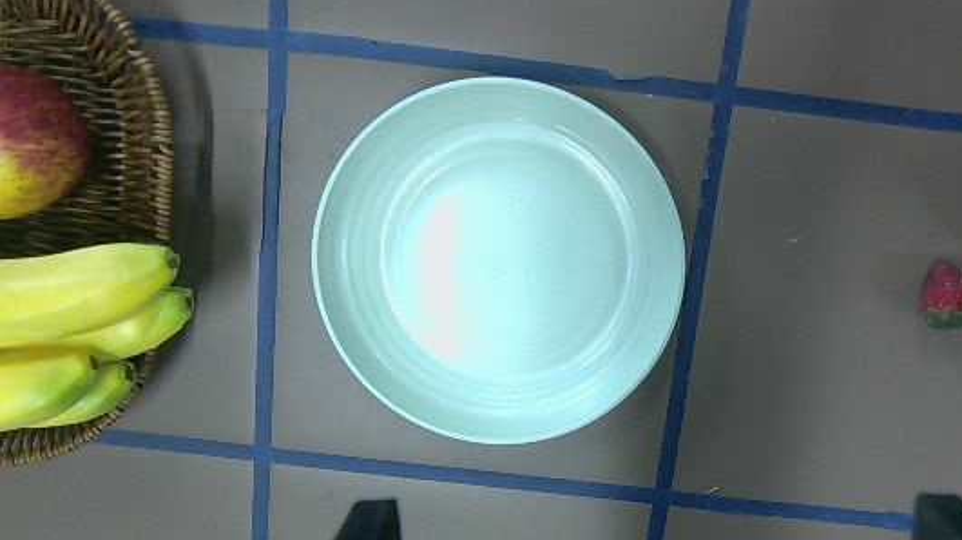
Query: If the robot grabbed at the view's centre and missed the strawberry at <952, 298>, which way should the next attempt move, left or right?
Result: right
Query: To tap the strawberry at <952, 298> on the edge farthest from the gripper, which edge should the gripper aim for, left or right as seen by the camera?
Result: right
